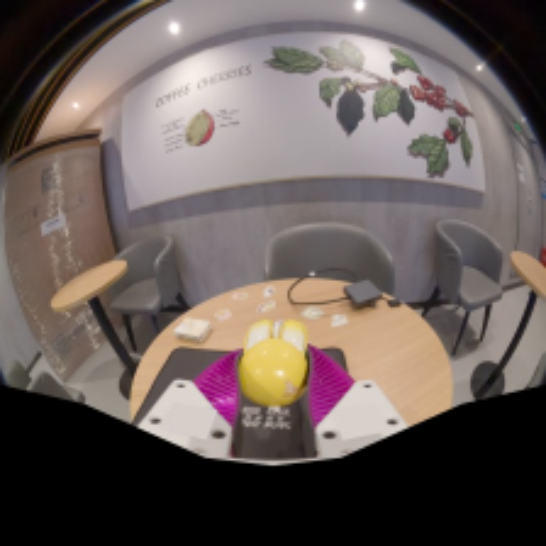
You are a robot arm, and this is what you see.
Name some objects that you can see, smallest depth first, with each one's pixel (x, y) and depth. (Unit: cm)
1. black tray: [259, 432]; 20.3 cm
2. white small box: [196, 330]; 38.2 cm
3. small paper sticker: [340, 320]; 39.3 cm
4. black power adapter: [361, 293]; 41.2 cm
5. small paper sticker: [315, 313]; 42.4 cm
6. small paper sticker: [223, 315]; 45.0 cm
7. small paper sticker: [269, 305]; 46.7 cm
8. gray chair: [301, 249]; 115.6 cm
9. gray chair: [149, 286]; 148.0 cm

